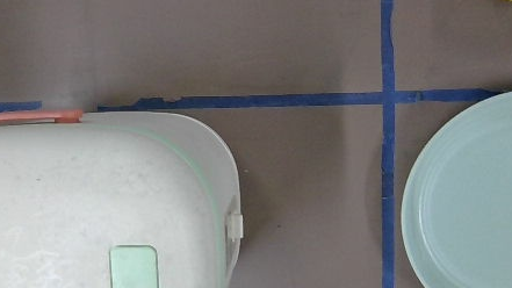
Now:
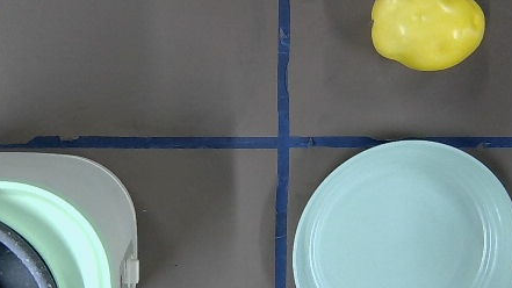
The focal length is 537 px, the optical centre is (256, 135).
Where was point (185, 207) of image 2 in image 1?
[286, 167]
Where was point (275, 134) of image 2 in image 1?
[379, 88]
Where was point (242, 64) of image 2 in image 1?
[342, 16]
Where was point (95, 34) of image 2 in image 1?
out of view
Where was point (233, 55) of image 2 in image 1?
[333, 7]
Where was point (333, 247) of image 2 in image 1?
[446, 209]
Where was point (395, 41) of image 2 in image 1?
out of view
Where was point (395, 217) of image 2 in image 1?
out of view
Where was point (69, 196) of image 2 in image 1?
[173, 144]
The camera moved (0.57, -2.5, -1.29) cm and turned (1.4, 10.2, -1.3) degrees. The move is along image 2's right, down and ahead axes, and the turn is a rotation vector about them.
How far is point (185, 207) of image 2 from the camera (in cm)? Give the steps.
In image 1: (286, 167)
Lens distortion: small
Without the rotation = (286, 167) rotated by (-1.4, -10.2, 1.3) degrees = (189, 180)
Shift in y = 180 - 207 = -27 px
Pixels from centre = 180 - 135 = 45 px
Depth = (focal length * move down - pixels from centre * move ahead) / shift = (537 * (-2.5) - 45 * (-1.29)) / (-27) = (-1342.5 - (-58.05)) / (-27) = -1284.45 / (-27) = 47.6 cm
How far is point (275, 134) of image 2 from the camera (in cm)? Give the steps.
In image 1: (379, 88)
Lens distortion: small
Without the rotation = (379, 88) rotated by (-1.4, -10.2, 1.3) degrees = (282, 104)
Shift in y = 104 - 134 = -30 px
Pixels from centre = 104 - 135 = -31 px
Depth = (focal length * move down - pixels from centre * move ahead) / shift = (537 * (-2.5) - (-31) * (-1.29)) / (-30) = (-1342.5 - 39.99) / (-30) = -1382.49 / (-30) = 46.1 cm
